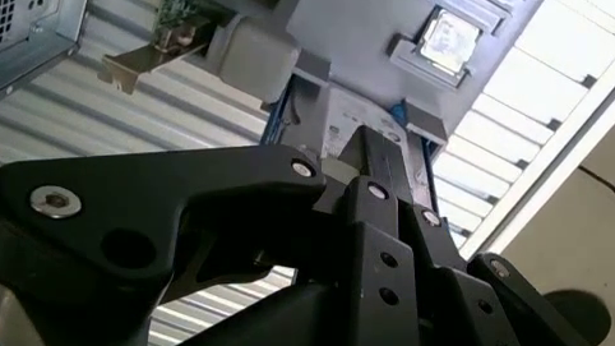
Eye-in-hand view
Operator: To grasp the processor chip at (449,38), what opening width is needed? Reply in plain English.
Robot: Measured across, the processor chip at (449,38) comes to 36 mm.
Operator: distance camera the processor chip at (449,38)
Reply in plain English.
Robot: The range from the camera to the processor chip at (449,38) is 337 mm.
